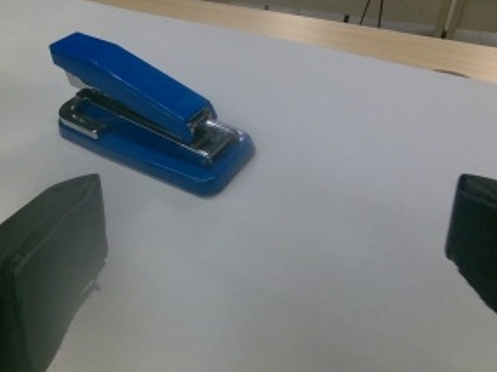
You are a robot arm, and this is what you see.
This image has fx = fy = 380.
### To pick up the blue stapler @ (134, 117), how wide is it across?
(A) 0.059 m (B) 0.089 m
(A) 0.059 m

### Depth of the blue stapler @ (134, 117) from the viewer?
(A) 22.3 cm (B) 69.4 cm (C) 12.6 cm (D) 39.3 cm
(A) 22.3 cm

